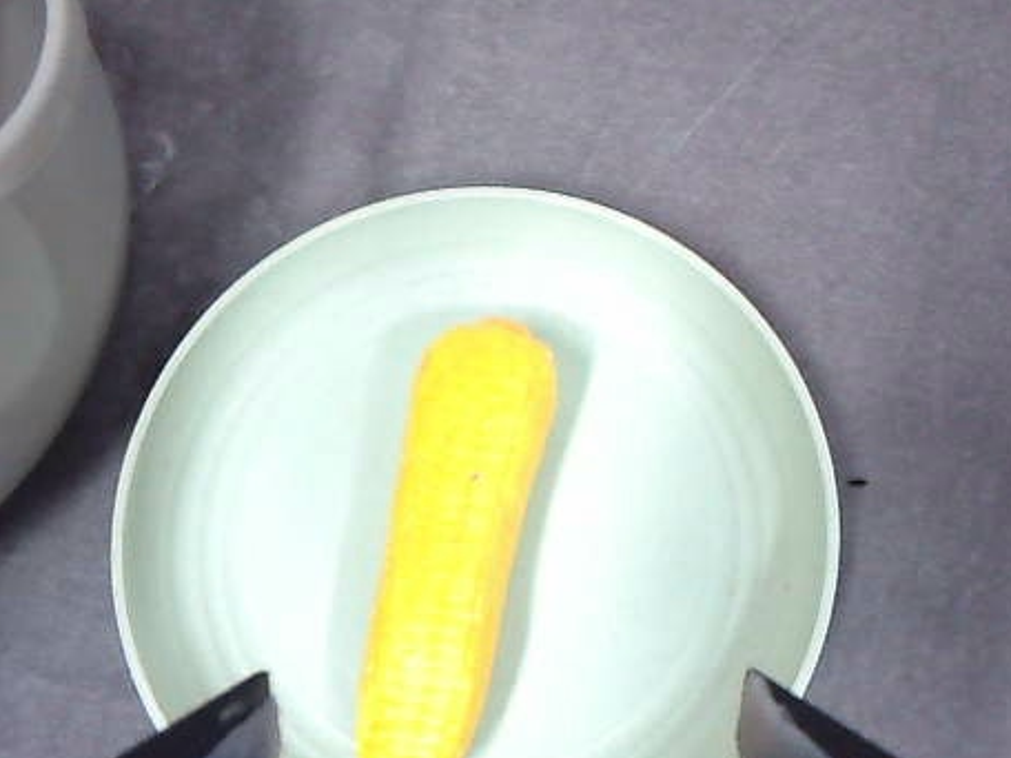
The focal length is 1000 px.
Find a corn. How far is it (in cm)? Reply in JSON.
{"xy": [484, 391], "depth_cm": 26.7}
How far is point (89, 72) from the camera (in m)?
0.278
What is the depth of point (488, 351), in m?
0.270
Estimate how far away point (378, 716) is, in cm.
25.6
